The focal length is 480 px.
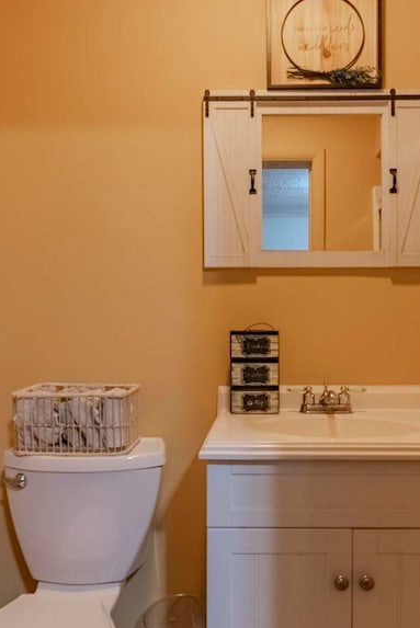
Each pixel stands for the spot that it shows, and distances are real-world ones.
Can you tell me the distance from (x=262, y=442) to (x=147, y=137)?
103 cm

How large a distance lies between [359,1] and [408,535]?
1.53 m

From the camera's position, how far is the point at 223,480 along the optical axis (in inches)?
40.9

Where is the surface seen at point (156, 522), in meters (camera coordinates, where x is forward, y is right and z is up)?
(1.52, -0.17, -0.66)

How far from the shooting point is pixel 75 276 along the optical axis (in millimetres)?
1592

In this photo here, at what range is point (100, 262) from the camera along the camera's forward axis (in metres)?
1.58

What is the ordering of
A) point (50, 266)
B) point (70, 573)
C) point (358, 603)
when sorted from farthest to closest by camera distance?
point (50, 266) → point (70, 573) → point (358, 603)

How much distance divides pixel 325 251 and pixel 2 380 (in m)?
1.10

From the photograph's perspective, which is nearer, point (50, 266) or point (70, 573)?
point (70, 573)

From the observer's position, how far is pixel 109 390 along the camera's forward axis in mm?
1467

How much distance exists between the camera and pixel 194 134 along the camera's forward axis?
1.56m

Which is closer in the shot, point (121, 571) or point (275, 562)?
point (275, 562)

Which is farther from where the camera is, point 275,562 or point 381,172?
point 381,172

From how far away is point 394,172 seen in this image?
147 centimetres

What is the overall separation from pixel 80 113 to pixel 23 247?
0.45 meters

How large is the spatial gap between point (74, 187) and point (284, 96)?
2.33 feet

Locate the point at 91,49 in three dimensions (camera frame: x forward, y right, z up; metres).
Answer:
(1.61, -0.36, 0.82)

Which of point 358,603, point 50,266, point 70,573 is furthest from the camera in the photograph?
point 50,266

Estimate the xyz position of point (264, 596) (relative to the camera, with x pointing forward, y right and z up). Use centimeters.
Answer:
(100, 12, -61)

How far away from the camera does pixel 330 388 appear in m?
1.46

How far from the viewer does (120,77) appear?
1.59 meters

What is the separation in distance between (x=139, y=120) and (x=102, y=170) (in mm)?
195

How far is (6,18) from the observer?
64.5 inches
